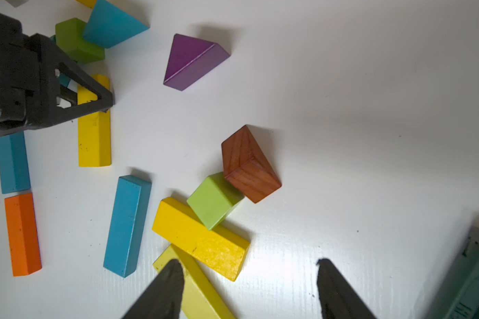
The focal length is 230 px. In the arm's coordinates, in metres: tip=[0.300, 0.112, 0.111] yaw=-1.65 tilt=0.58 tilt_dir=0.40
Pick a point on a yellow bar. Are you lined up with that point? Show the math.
Yellow bar: pixel (217, 247)
Going straight down, the gripper lands at: (281, 213)
Gap right in the image ≈ -0.054 m
Gap up in the image ≈ -0.028 m
Image right, in the arm's axes = (cos(yaw), sin(yaw)) = (cos(-1.65), sin(-1.65)) = (-0.079, -0.997)
Image up, in the arm's axes = (-sin(yaw), cos(yaw)) = (0.997, -0.079)
Move = gap right × image right + gap up × image up = -0.054 × (-0.079, -0.997) + (-0.028) × (0.997, -0.079) = (-0.024, 0.056) m
Target = tip + move = (0.300, 0.112) + (-0.024, 0.056) = (0.276, 0.168) m
Length of the move = √((-0.024)² + 0.056²) = 0.061 m
Lined up (within 0.02 m)? 0.061 ≥ 0.02, so no
